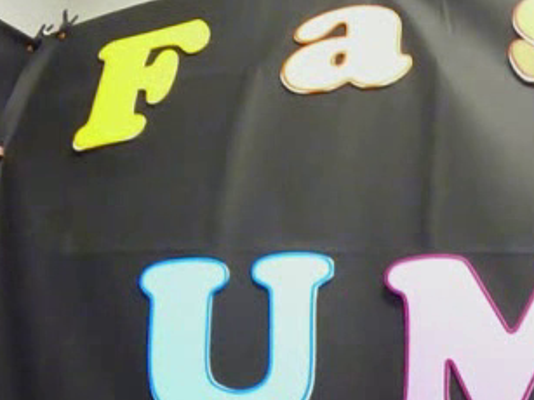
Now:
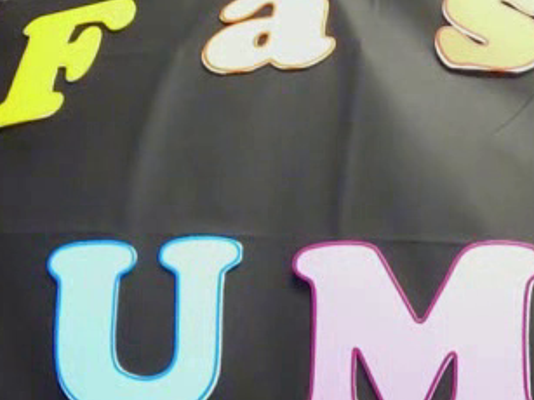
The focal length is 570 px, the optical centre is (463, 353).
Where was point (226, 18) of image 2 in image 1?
[301, 38]
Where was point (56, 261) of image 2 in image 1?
[148, 279]
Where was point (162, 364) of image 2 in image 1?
[256, 377]
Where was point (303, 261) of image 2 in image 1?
[395, 275]
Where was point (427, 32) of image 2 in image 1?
[500, 46]
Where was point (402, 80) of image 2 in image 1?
[481, 95]
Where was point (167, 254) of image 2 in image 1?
[260, 271]
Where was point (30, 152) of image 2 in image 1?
[116, 173]
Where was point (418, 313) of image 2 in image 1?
[509, 324]
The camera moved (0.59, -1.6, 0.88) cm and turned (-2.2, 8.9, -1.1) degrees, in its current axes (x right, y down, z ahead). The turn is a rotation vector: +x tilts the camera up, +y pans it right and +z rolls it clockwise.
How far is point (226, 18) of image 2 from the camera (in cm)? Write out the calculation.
Match in image 1: (301, 38)
Lens distortion: too large to triangulate
Estimated depth ~ 77.7 cm
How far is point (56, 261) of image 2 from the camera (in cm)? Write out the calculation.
Match in image 1: (148, 279)
Lens distortion: too large to triangulate
Estimated depth ~ 75.1 cm
